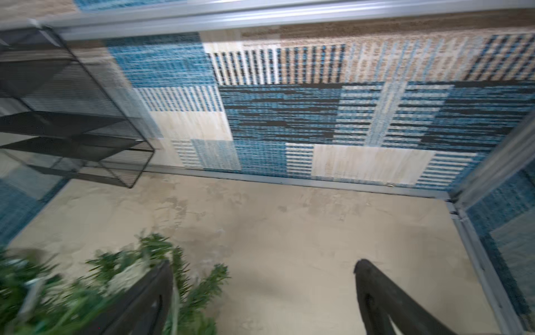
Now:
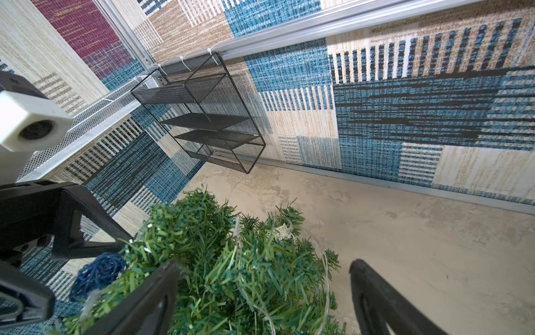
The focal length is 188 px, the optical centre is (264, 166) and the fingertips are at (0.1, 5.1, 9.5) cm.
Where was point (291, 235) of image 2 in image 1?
[146, 272]
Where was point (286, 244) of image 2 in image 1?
[111, 301]
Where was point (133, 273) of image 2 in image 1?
out of view
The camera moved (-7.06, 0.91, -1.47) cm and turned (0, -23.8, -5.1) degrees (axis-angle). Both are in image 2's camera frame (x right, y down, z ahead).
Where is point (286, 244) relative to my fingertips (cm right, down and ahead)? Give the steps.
In image 1: (111, 301)
Lens distortion: small
With the camera's turn undone = (111, 301) rotated by (0, 23.8, 5.1) degrees = (204, 265)
Disparity in x = 204 - 286 = -82 px
Pixels from centre = 204 - 264 = -60 px
Depth = (focal length × move right - pixels from centre × move ahead) / disparity = (188 × (-7.06) - (-60) × (-1.47)) / (-82) = (-1327.28 - 88.2) / (-82) = -1415.48 / (-82) = 17.3 cm
Right of the camera ≈ 2.0 cm
Down from the camera ≈ 6.7 cm
Offset = (right, down, depth) - fingertips = (2.0, 6.7, 17.3) - (0.1, 5.1, 9.5) = (1.9, 1.6, 7.8) cm
Between the fingers? no
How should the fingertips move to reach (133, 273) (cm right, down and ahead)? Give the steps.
In image 1: out of view, so can't triangulate
Depth by eye ≈ 12.9 cm
Right of the camera ≈ -9.0 cm
Down from the camera ≈ 6.9 cm
Offset = (right, down, depth) - fingertips = (-9.0, 6.9, 12.9) - (0.1, 5.1, 9.5) = (-9.1, 1.8, 3.4) cm
Between the fingers? no
